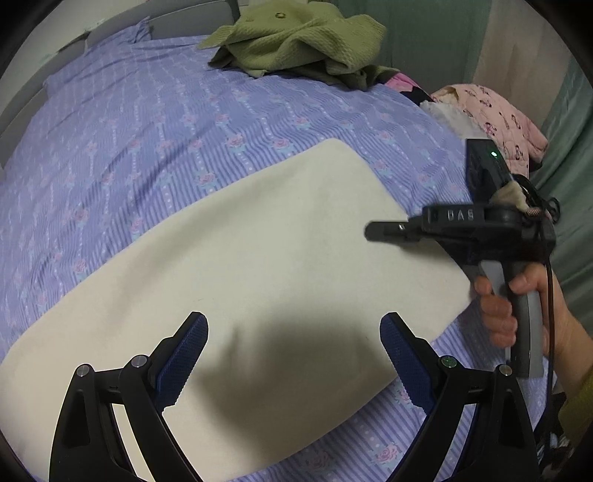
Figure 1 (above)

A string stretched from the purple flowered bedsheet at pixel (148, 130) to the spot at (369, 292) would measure 409 mm.
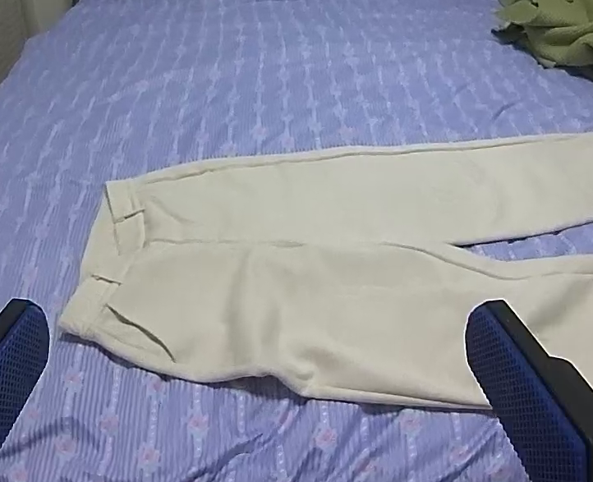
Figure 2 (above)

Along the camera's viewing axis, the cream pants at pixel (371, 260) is 650 mm out.
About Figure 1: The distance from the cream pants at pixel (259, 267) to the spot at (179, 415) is 153 mm.
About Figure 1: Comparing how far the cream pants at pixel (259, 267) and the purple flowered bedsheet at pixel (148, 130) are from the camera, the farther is the purple flowered bedsheet.
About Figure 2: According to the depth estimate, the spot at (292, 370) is 554 mm from the camera.
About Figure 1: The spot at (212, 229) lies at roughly 212 mm from the camera.
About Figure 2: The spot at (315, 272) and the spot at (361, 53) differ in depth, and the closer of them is the spot at (315, 272).
